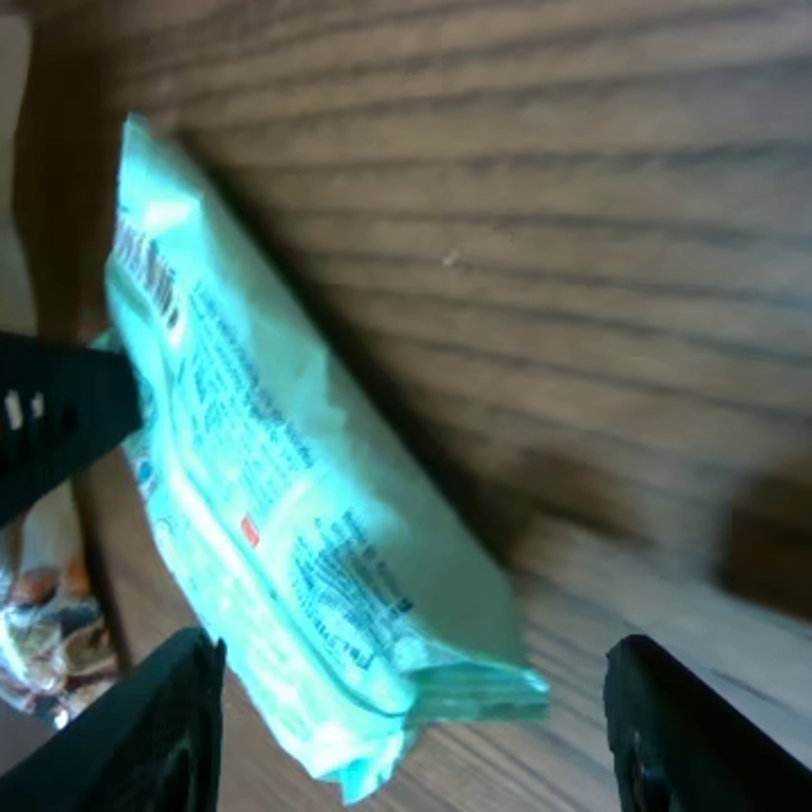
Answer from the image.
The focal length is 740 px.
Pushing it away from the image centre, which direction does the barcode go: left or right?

Left

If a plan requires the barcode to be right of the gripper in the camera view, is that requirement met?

No

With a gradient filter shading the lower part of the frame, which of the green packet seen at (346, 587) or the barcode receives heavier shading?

The green packet

